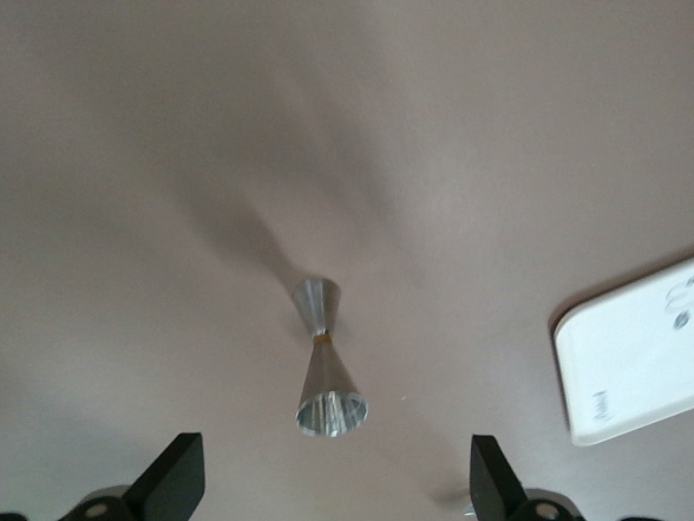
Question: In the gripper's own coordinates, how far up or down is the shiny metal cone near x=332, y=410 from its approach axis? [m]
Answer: down by 0.032 m

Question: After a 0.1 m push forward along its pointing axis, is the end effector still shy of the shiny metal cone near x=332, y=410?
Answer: yes

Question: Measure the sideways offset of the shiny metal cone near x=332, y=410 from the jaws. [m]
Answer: left by 0.013 m

